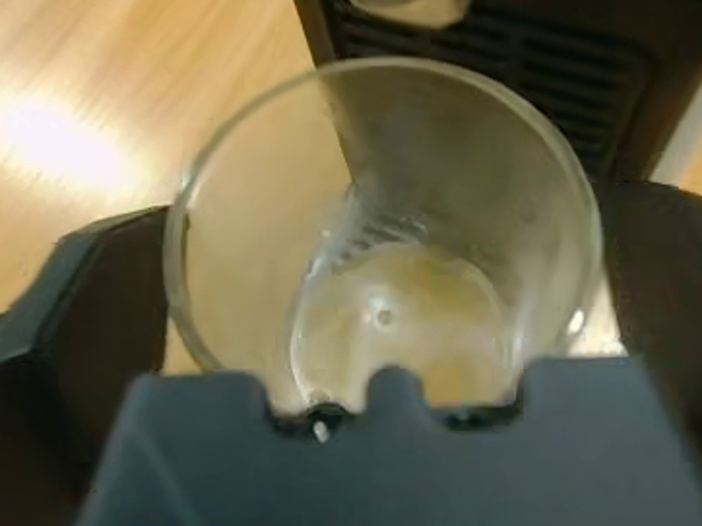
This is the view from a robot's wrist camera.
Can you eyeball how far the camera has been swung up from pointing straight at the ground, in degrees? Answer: about 27°
